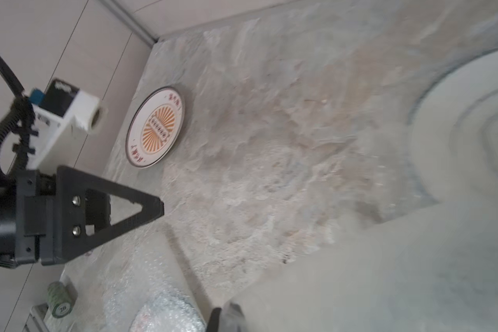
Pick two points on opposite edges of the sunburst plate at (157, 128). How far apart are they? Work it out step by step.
Real size: about 17.8 cm
Opposite edges: (137, 166), (173, 87)
Size in pixels = sqrt((173 - 137)^2 + (166 - 87)^2) = 87 px
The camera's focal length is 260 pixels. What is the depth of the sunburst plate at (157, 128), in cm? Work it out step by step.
Distance from the camera = focal length * real size / size in pixels = 260 * 17.8 / 87 = 53.2 cm
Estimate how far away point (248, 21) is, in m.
0.52
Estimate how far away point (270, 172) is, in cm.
38.0
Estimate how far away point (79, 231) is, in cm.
21.7
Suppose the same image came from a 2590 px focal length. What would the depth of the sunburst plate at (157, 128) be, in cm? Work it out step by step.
Distance from the camera = focal length * real size / size in pixels = 2590 * 17.8 / 87 = 529.9 cm
